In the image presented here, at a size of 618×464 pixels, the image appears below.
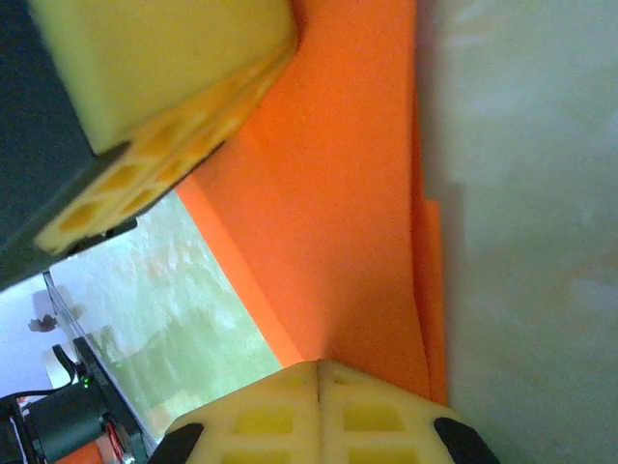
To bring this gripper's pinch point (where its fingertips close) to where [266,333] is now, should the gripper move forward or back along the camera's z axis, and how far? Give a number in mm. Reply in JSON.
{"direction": "forward", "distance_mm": 18}

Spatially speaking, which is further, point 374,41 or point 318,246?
point 318,246

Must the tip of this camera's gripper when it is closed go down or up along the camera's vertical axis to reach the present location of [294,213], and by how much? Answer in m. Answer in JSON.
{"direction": "up", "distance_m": 0.041}

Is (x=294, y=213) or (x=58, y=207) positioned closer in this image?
(x=58, y=207)

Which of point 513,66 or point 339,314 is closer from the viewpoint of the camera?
point 513,66

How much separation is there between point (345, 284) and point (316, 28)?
0.160 feet

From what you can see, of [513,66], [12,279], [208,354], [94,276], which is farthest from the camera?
[94,276]

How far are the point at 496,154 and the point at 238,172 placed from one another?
0.064 metres

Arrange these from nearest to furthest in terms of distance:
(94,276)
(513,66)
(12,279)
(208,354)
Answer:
1. (513,66)
2. (12,279)
3. (208,354)
4. (94,276)

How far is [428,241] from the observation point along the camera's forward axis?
2.46 inches

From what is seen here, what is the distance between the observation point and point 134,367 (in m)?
0.271

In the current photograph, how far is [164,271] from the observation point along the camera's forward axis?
6.51 inches

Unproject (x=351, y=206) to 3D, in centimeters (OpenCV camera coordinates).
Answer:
(0.7, -0.5, 7.2)

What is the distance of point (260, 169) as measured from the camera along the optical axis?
0.089 metres

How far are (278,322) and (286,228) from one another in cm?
3.0

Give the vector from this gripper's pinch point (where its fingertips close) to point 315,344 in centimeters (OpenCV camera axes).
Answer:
(-0.1, -0.9, 0.0)

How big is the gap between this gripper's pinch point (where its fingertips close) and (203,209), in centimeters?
6.1

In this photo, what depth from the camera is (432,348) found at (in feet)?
0.222

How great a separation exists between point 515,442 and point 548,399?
0.011m

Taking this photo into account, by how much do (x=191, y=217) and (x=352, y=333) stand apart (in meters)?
0.071

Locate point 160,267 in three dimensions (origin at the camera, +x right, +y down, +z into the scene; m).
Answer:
(-0.067, 0.015, 0.167)

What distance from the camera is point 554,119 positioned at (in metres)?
0.045

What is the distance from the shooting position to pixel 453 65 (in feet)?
0.172

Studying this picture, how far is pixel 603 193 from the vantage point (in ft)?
0.143

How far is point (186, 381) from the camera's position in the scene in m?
0.185

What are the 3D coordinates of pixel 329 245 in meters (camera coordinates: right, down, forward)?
(0.004, 0.003, 0.079)

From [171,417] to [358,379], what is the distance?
0.642ft
